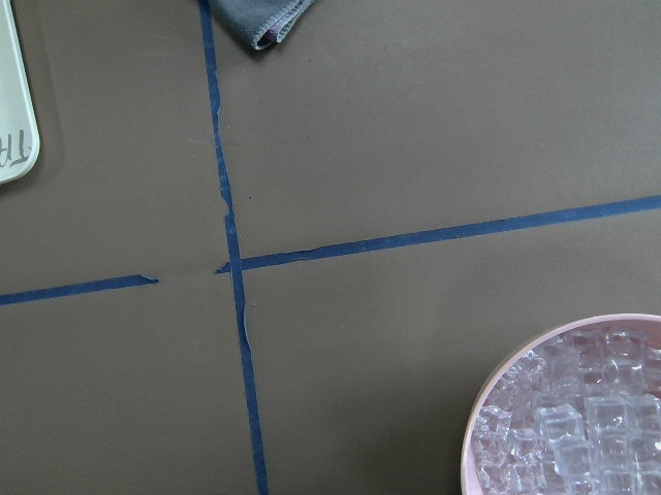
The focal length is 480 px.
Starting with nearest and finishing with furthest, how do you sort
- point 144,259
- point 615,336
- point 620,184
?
point 615,336, point 620,184, point 144,259

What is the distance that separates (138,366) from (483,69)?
1.308 feet

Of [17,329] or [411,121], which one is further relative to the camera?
[17,329]

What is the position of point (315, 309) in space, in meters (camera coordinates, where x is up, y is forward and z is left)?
(-0.055, 0.412, 0.014)

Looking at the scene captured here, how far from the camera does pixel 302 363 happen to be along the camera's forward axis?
0.413m

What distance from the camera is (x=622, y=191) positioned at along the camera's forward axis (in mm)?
378

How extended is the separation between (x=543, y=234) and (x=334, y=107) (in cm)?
20.5

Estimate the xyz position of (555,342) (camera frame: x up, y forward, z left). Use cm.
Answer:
(-6.7, 32.9, -15.4)

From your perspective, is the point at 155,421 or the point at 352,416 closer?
the point at 352,416

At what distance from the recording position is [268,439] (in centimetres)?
41.5

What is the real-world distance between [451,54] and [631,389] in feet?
0.950

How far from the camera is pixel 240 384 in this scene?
0.420 m

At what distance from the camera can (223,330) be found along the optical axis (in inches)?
16.70

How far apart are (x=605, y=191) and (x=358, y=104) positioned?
21.2 cm

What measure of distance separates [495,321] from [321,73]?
10.13 inches

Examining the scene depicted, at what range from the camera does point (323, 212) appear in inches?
16.30

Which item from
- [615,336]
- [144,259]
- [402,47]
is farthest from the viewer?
[144,259]

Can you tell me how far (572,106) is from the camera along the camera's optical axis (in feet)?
1.265

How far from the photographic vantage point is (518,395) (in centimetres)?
33.5

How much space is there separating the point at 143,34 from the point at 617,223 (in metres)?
0.446

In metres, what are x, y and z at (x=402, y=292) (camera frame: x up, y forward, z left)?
(-0.039, 0.402, -0.059)

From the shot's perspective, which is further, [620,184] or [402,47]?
[402,47]

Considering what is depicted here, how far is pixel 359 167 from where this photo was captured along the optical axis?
0.411m
